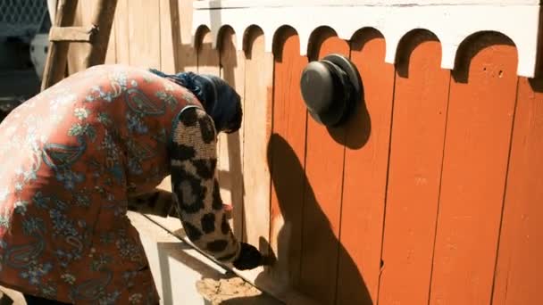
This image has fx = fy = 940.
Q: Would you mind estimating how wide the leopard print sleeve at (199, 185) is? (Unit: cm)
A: It's about 15.5 centimeters across.
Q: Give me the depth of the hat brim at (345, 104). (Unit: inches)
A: It's about 123.0 inches away.
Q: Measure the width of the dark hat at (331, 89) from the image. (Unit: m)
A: About 0.239 meters.
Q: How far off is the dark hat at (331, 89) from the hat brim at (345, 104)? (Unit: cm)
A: roughly 7.4 centimeters
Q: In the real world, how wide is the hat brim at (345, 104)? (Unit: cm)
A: 22.5 centimeters, roughly.
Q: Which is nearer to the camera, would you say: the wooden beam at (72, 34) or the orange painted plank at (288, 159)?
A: The orange painted plank, by the look of it.
